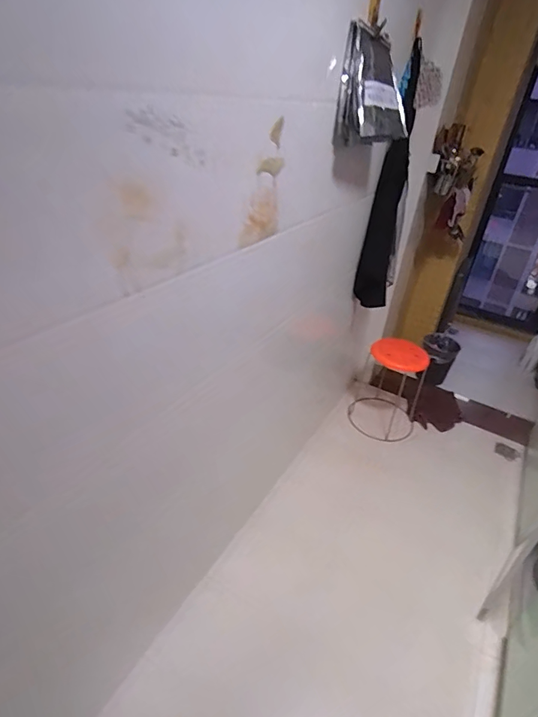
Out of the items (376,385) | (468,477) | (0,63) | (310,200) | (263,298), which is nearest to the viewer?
(0,63)

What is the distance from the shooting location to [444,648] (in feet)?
4.563

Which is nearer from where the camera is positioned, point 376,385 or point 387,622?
point 387,622

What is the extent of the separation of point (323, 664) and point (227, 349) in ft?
3.554

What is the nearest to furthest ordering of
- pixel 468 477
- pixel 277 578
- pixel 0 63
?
pixel 0 63 → pixel 277 578 → pixel 468 477

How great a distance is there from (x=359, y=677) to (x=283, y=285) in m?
1.236

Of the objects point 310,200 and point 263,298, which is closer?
point 263,298

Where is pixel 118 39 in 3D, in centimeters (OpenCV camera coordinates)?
(-16.4, -34.9, 45.9)

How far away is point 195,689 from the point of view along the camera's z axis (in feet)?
4.052

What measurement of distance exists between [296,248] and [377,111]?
0.421 meters

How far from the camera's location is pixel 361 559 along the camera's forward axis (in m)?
1.653

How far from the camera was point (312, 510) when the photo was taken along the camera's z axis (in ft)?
5.790

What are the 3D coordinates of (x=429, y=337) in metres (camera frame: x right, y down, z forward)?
(0.966, -0.125, 2.539)

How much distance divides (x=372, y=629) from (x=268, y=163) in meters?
1.502

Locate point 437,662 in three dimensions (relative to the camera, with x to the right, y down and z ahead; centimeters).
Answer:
(54.0, 98.0, 135.4)

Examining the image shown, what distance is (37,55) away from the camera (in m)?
0.386

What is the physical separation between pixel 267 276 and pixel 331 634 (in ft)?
3.972

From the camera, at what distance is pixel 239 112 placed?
2.644ft

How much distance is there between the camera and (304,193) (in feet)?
3.764

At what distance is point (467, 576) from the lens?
1.608 m

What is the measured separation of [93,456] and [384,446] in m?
1.604

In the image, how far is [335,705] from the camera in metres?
1.248

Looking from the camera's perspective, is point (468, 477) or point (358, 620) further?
point (468, 477)
